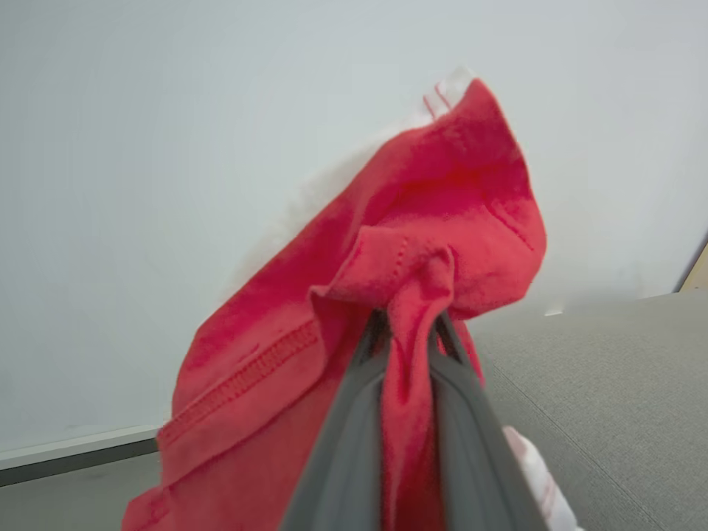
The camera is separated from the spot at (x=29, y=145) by 0.440 meters.
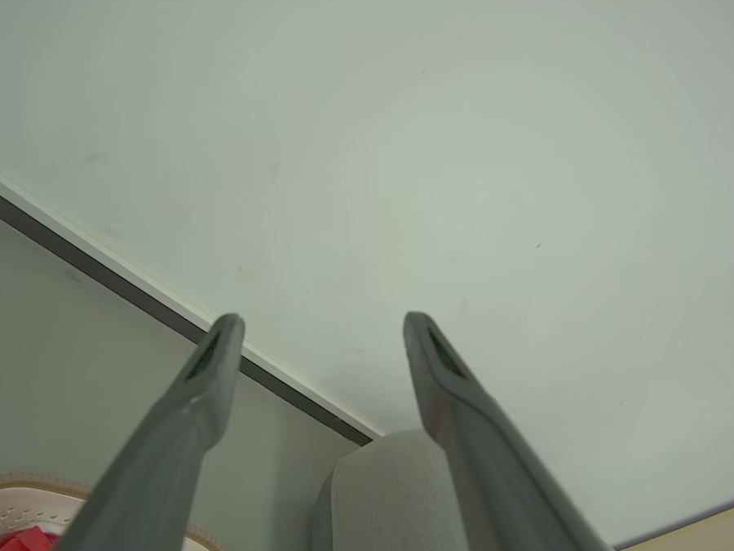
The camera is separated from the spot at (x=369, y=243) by 0.694 meters.
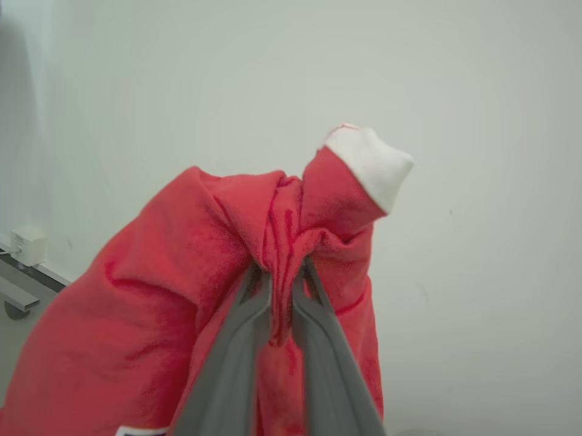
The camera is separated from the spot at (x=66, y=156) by 0.778 meters.
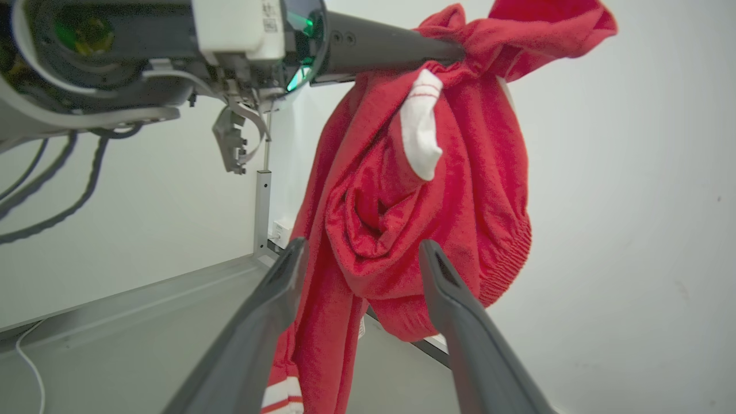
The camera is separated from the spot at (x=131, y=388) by 0.473 meters.
